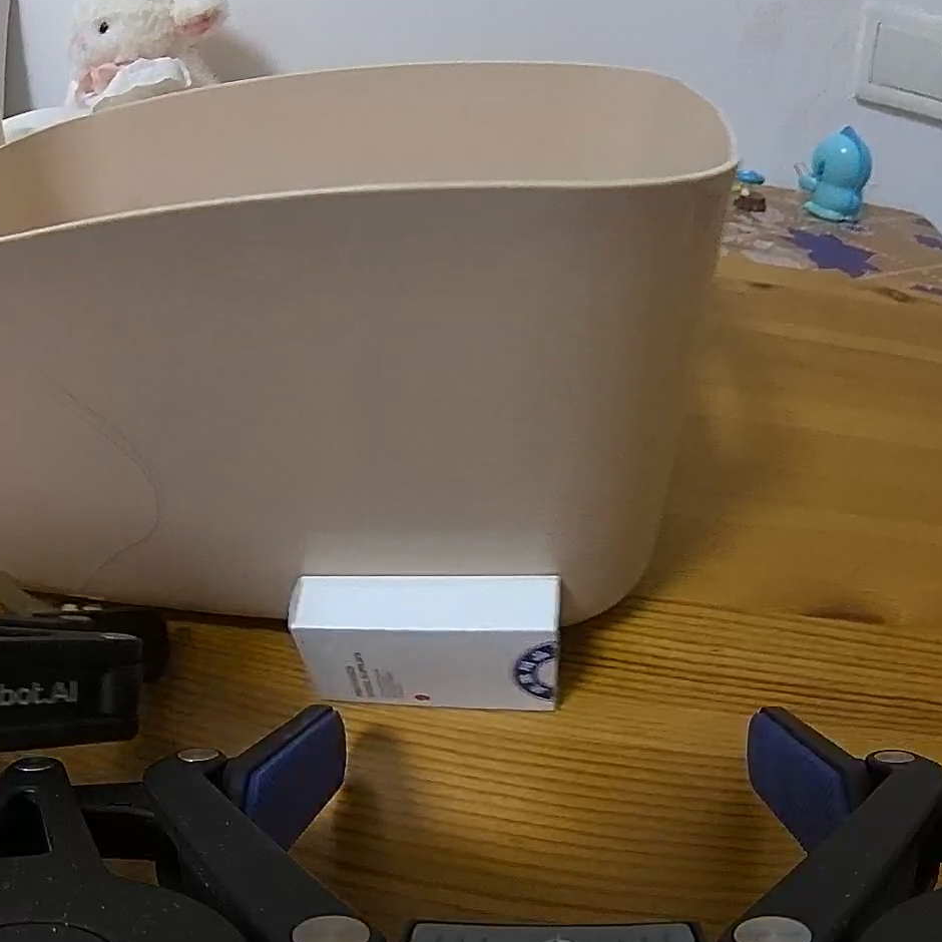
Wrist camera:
Quick question, how long is the small white box at (469, 643) (mm)? No need to be exact.
roughly 58 mm
Work out which of the beige plastic basket and the blue figurine at (842, 163) is closer to the camera.
the beige plastic basket
Out of the small white box at (469, 643) and the plush lamb, which is closer in?
the small white box
